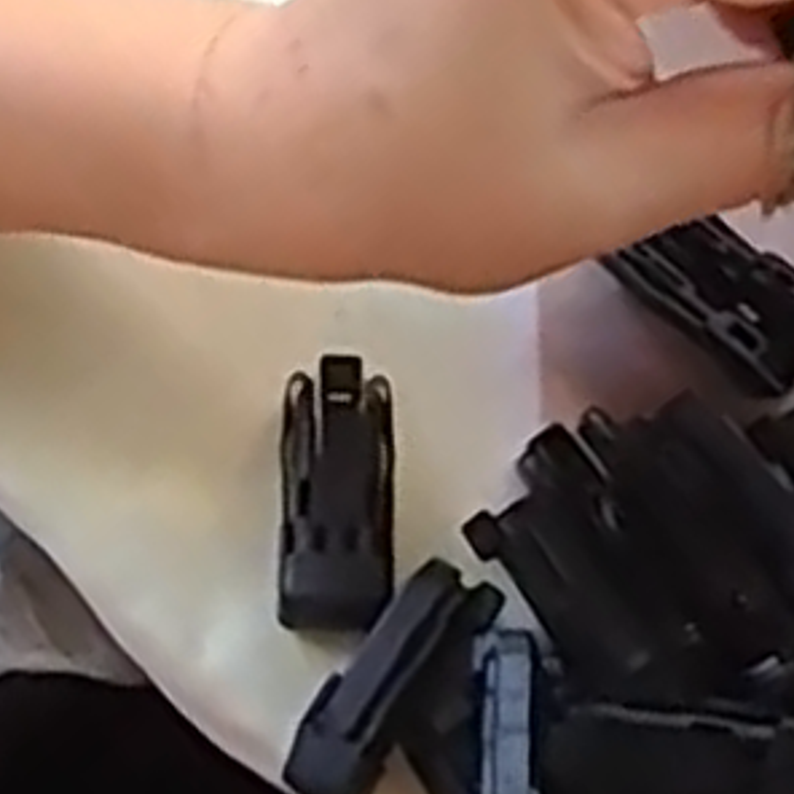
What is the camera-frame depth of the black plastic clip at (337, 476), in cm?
31.1
